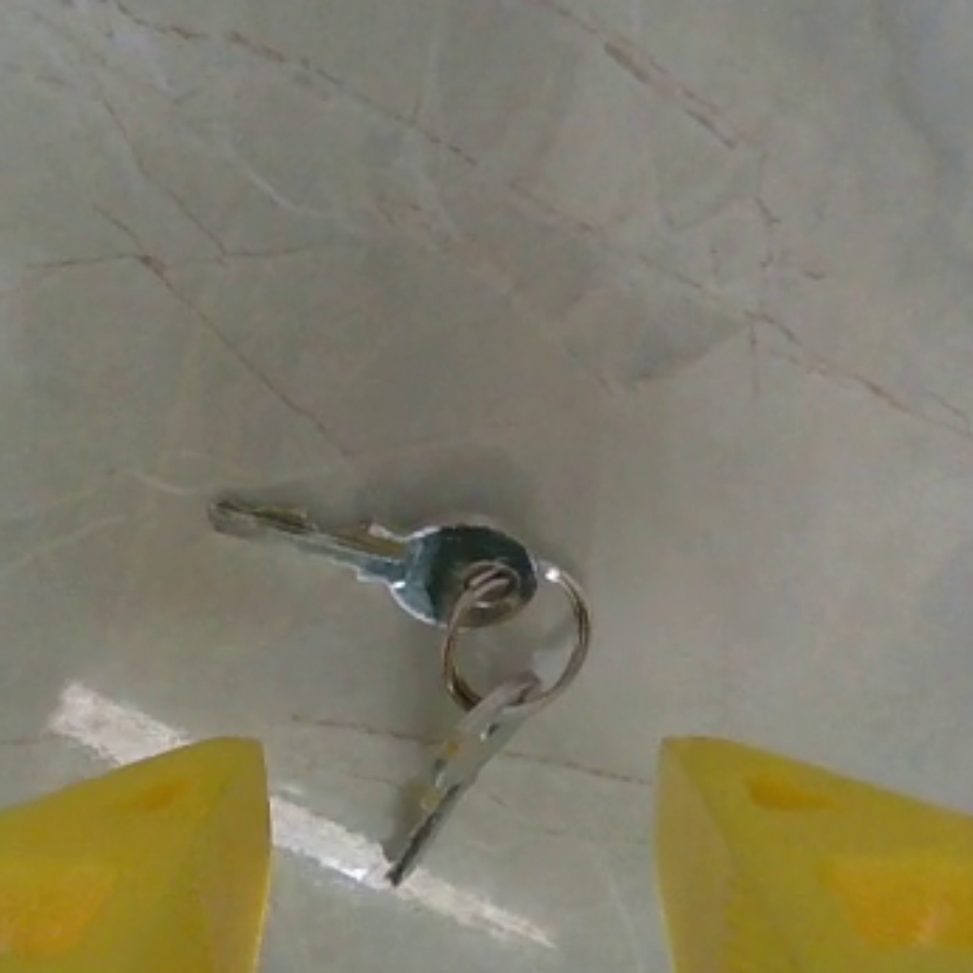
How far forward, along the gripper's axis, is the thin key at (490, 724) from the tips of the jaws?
About 1.7 centimetres, forward only.
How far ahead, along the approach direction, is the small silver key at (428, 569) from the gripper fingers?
1.7 centimetres forward.
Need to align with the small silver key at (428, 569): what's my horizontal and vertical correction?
0.3 centimetres to the left and 1.1 centimetres up, roughly.
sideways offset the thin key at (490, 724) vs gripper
Looks like 0.3 centimetres to the right.
